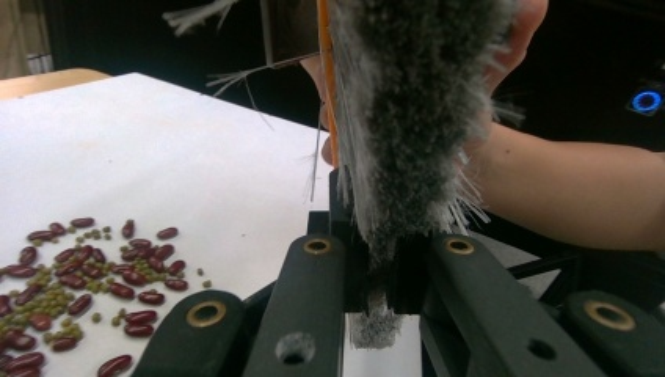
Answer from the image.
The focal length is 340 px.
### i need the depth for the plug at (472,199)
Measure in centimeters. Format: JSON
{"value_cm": null}

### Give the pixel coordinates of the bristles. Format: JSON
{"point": [416, 118]}

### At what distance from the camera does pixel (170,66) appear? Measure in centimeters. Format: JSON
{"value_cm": 100.7}

